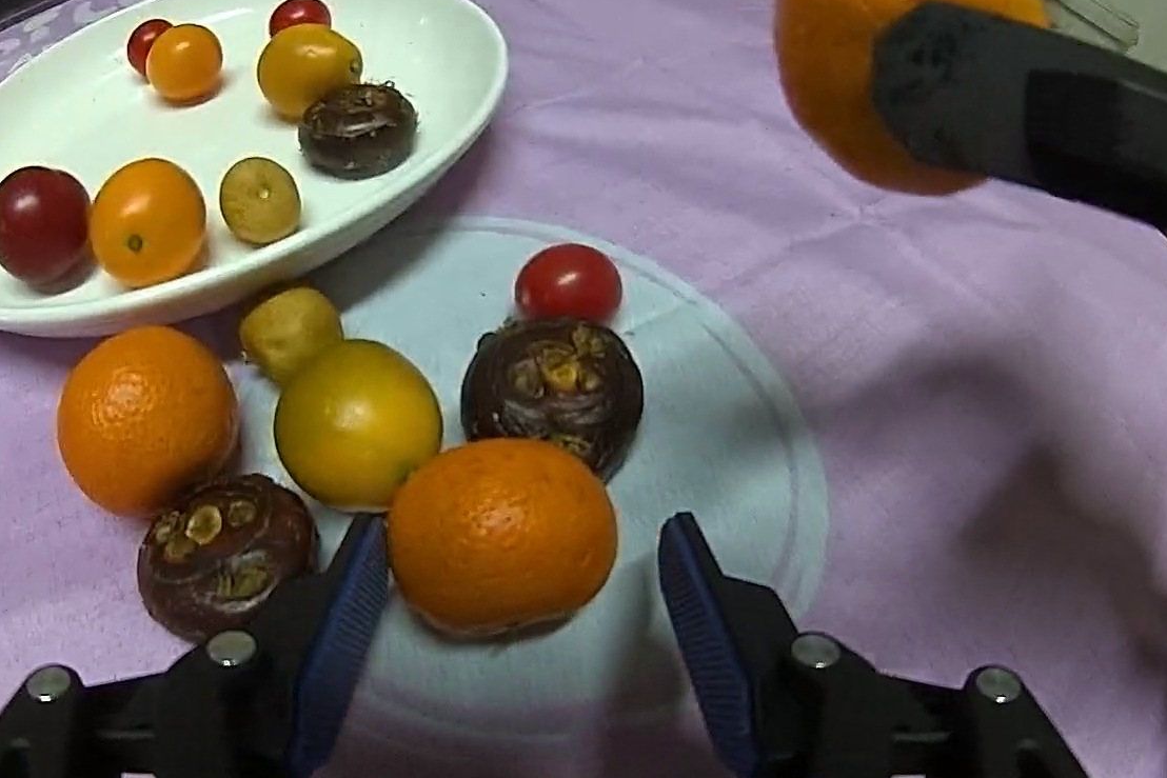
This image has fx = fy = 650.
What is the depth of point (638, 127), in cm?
25.9
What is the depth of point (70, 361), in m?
0.164
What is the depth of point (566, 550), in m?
0.109
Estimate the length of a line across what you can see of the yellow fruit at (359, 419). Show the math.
Actual span ≈ 3.6 cm
Endpoints: (299, 486), (411, 363)
Span in pixels = √((411 − 299)² + (486 − 363)²) = 166 px
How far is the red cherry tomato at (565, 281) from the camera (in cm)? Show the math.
Actual span ≈ 2.9 cm
Endpoints: (517, 278), (622, 286)
Span in pixels = √((622 − 517)² + (286 − 278)²) = 105 px
Distance = focal length × actual span / span in pixels = 650 × 2.9 / 105 = 18.0 cm
